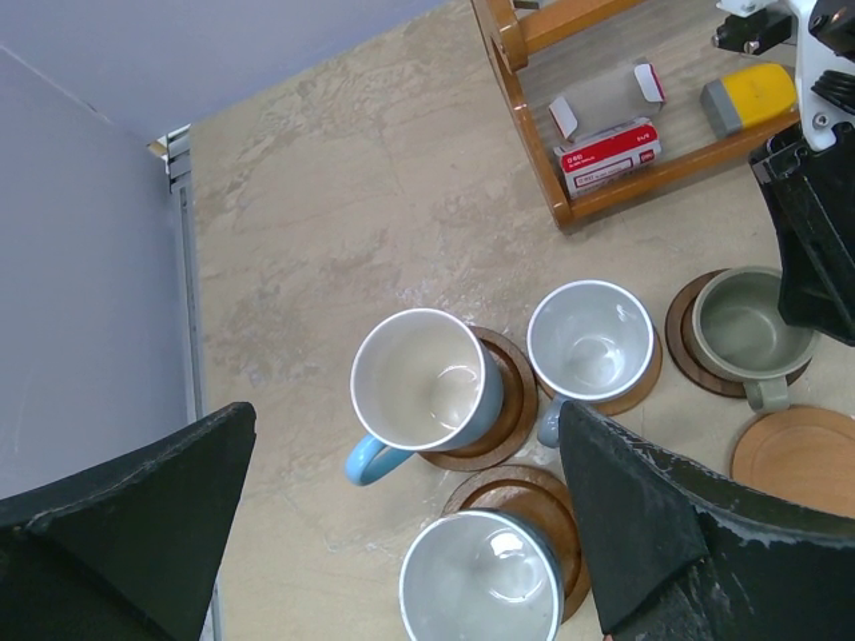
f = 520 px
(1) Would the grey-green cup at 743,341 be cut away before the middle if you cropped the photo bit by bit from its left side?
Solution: no
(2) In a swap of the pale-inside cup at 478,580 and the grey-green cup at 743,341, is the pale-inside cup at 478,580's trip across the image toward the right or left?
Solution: right
